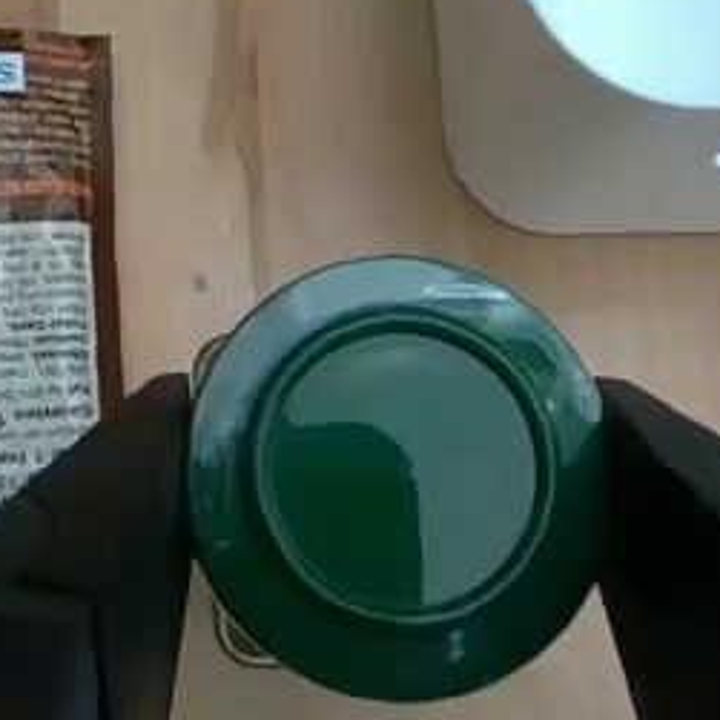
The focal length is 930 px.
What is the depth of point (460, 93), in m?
0.203
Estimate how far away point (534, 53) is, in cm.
14.8
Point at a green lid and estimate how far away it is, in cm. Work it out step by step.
Position in the image: (397, 469)
Edges: (397, 259), (397, 698)
Span in pixels = 698 - 259 = 439 px
True span ≈ 4.2 cm
Depth = focal length · true span / span in pixels = 930 · 4.2 / 439 = 8.9 cm
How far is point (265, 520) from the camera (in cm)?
8.6
